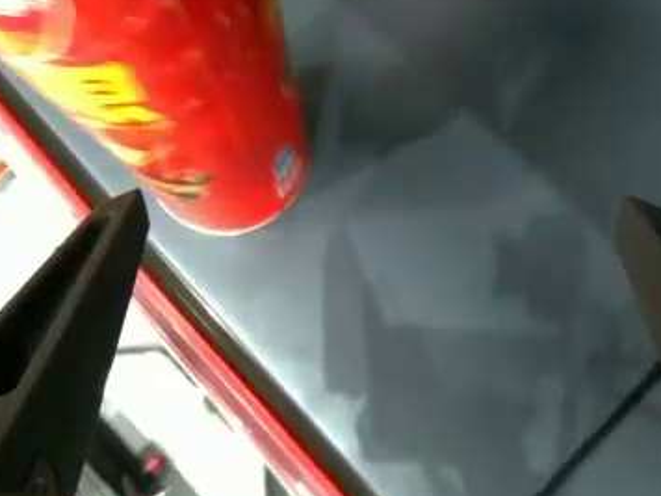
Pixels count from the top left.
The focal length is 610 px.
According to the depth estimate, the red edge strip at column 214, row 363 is 9.8 inches from the camera.
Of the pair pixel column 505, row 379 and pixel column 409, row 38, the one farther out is pixel column 409, row 38.
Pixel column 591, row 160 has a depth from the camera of 10.6 inches.
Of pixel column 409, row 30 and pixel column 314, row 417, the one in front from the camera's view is pixel column 314, row 417.
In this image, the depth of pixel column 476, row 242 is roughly 10.2 inches.
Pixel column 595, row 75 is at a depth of 11.0 inches.
